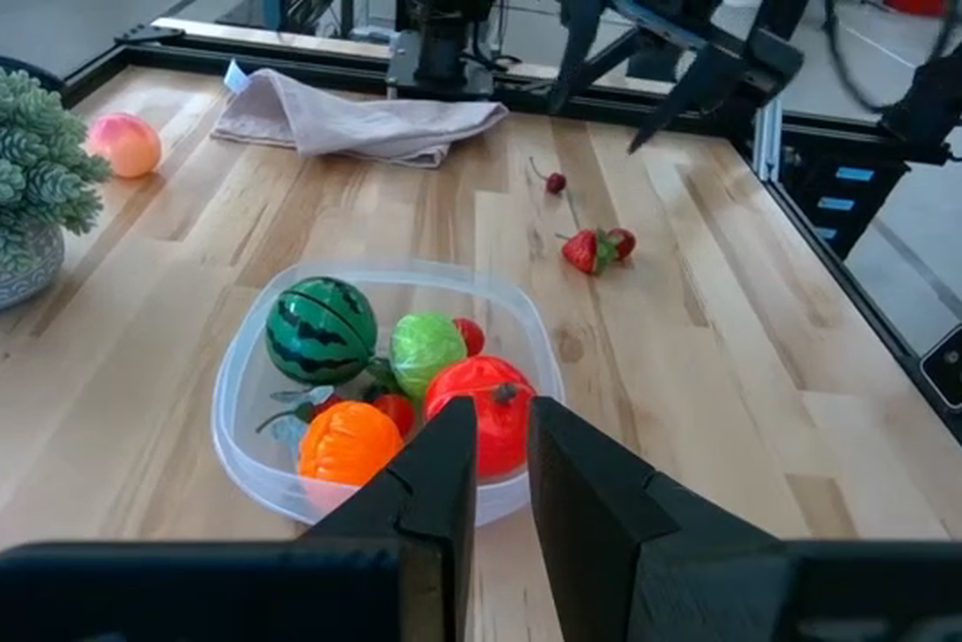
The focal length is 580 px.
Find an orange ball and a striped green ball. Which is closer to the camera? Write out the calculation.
Orange ball: at (123, 141), depth ≈ 48.2 cm
Striped green ball: at (321, 329), depth ≈ 30.5 cm
Comparison: 30.5 < 48.2
Answer: striped green ball
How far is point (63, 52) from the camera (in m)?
0.653
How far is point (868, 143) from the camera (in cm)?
71.2
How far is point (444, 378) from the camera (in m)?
0.281
